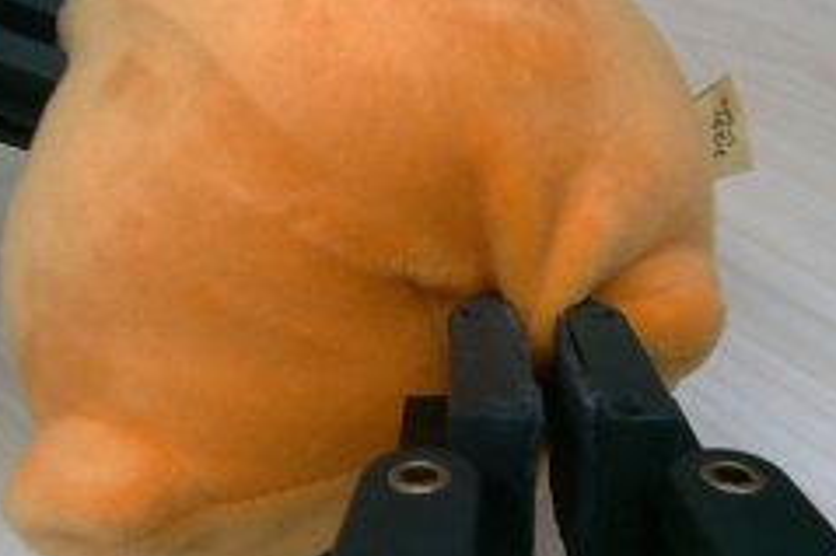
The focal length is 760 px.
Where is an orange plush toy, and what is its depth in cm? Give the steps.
Pixel: (369, 131)
Edges: (8, 229), (711, 229)
Apparent span = 711 − 8 = 703 px
Real span ≈ 10.3 cm
Distance from the camera = focal length × real span ÷ apparent span = 760 × 10.3 ÷ 703 = 11.1 cm
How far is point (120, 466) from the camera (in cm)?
9.6
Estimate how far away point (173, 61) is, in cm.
9.2
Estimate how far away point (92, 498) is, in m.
0.094
